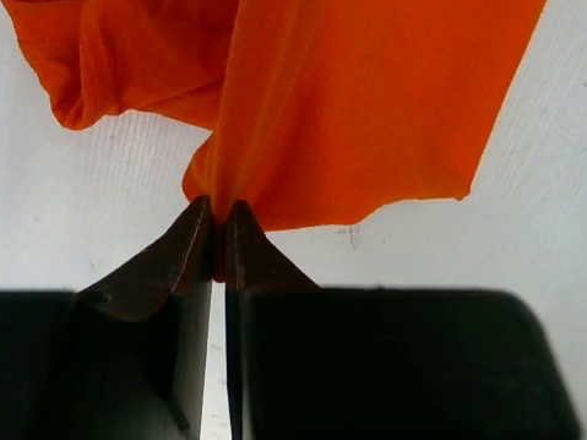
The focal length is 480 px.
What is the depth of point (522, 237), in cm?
28.8
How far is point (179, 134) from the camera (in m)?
0.241
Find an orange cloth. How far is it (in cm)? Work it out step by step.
Location: (332, 108)
Edge pixels: (18, 40), (527, 40)
Size in pixels = 527 − 18 = 509 px
Real size ≈ 24.0 cm
Distance = focal length × real size / size in pixels = 480 × 24.0 / 509 = 22.6 cm
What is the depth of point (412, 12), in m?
0.217
